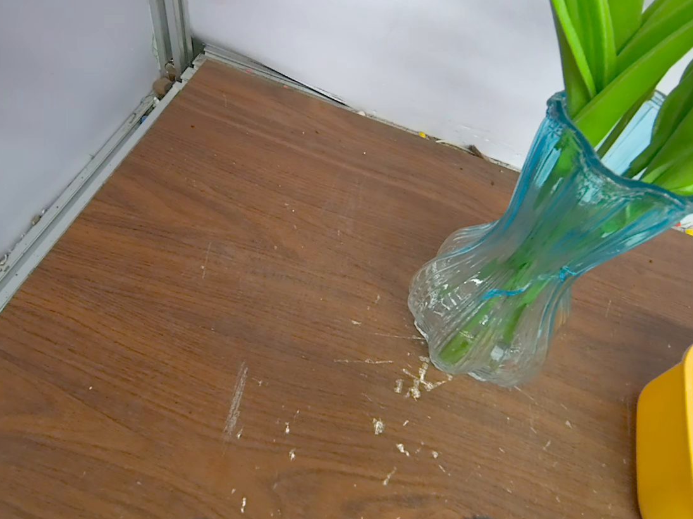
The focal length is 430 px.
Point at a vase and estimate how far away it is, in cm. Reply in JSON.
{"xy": [489, 301], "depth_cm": 27.9}
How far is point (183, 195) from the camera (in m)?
0.383
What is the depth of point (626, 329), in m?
0.393
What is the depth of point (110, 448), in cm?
27.5
